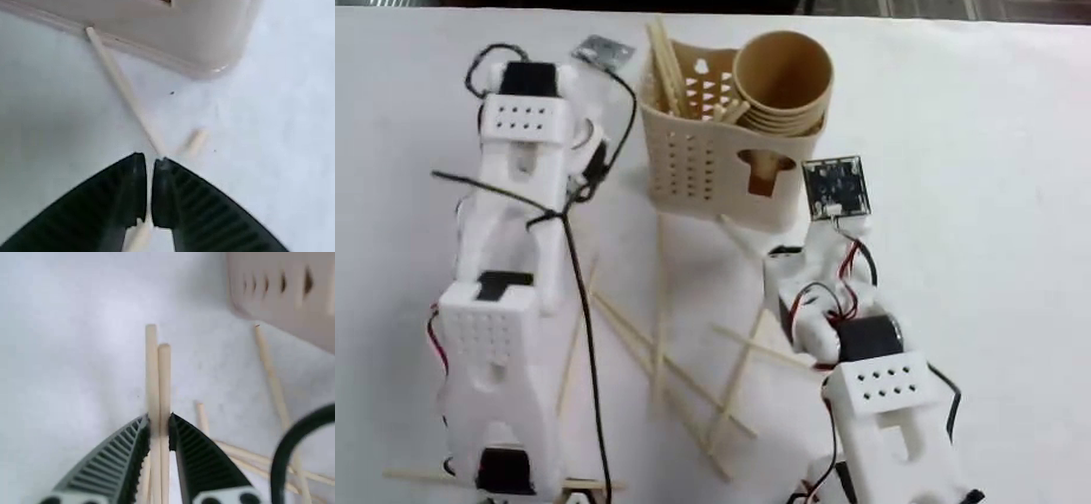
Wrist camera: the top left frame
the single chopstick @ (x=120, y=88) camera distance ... 21.8 centimeters.
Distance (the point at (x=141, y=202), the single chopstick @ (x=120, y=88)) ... 9.4 centimeters.
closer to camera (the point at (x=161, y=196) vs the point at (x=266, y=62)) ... The point at (x=161, y=196).
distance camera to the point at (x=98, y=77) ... 22.0 centimeters.
